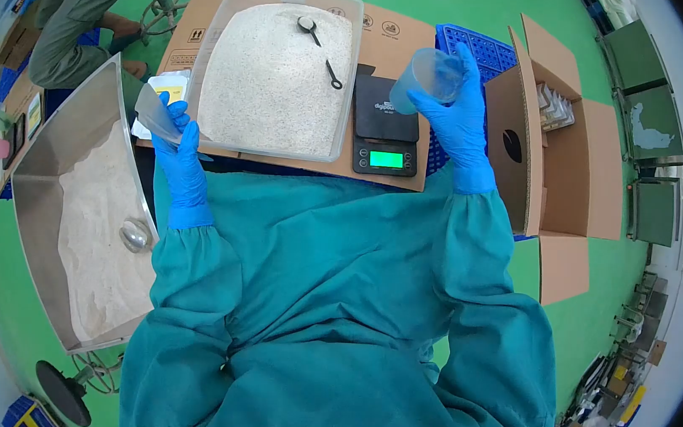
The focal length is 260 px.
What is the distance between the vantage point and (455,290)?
1.068 ft

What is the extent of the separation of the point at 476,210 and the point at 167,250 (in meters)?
0.40

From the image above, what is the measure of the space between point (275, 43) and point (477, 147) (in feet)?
1.20

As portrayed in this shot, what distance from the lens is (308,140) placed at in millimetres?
439

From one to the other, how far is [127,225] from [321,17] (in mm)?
843

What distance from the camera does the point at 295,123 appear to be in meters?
0.42

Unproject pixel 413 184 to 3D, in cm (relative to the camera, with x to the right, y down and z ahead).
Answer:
(14.3, -5.7, 50.2)

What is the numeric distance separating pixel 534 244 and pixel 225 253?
0.52 metres

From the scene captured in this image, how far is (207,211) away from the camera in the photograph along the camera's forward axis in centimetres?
30.9

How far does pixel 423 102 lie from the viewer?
0.29 metres

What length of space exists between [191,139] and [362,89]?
1.085ft

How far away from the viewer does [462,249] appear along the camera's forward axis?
314mm

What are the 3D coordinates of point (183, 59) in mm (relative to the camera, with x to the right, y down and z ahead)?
(-335, -330, 403)

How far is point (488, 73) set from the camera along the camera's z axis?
21.76 inches

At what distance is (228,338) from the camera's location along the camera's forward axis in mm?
337

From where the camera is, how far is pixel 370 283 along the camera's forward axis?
1.441 ft

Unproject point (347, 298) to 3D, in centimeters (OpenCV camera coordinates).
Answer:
(1.1, 14.3, 42.2)

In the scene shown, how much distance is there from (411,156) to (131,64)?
94.1 cm
